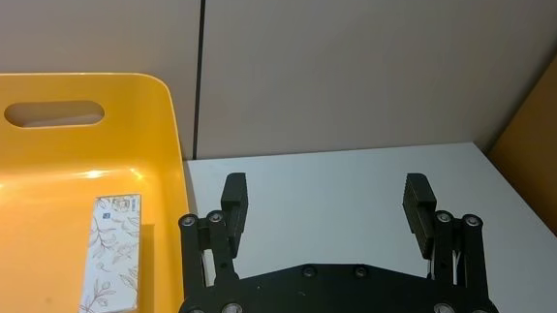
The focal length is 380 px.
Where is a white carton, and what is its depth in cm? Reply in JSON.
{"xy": [109, 298], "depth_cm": 24.8}
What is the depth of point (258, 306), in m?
0.11
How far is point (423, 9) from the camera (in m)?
0.40
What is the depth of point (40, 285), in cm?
31.1
